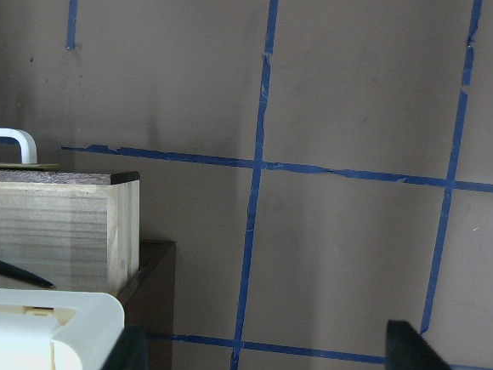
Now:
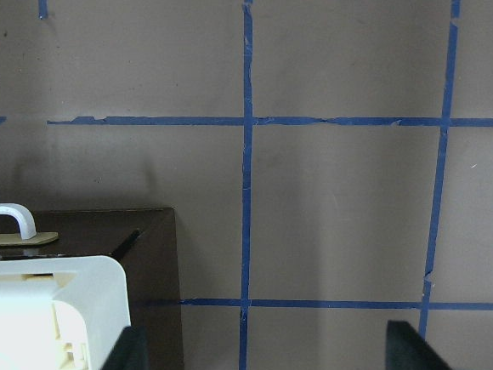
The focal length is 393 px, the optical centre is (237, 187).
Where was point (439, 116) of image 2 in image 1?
[444, 177]
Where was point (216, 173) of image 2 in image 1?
[221, 212]
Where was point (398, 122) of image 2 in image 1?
[403, 180]
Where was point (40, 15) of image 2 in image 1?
[67, 46]
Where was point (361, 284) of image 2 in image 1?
[356, 337]
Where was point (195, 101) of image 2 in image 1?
[208, 141]
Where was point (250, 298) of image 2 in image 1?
[243, 340]
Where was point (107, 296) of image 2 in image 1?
[105, 337]
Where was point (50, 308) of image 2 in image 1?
[49, 347]
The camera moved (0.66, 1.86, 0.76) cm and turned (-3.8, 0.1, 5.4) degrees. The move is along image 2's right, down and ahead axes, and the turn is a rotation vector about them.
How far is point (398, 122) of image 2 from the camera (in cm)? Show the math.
In image 1: (403, 180)
Lens distortion: small
Corrected for the turn = (403, 180) rotated by (3.8, -0.1, -5.4) degrees = (400, 138)
Disparity in y = 138 − 122 = 16 px
Pixels from centre = 138 − 187 = -49 px
Depth = (focal length × move down − pixels from centre × move ahead) ÷ disparity = (393 × 1.86 − (-49) × 0.76) ÷ 16 = (730.98 − (-37.24)) ÷ 16 = 768.22 ÷ 16 = 48.0 cm
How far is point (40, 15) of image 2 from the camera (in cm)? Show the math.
In image 1: (67, 46)
Lens distortion: small
Corrected for the turn = (67, 46) rotated by (3.8, -0.1, -5.4) degrees = (48, 33)
Disparity in y = 33 − 15 = 18 px
Pixels from centre = 33 − 187 = -154 px
Depth = (focal length × move down − pixels from centre × move ahead) ÷ disparity = (393 × 1.86 − (-154) × 0.76) ÷ 18 = (730.98 − (-117.04)) ÷ 18 = 848.02 ÷ 18 = 47.1 cm
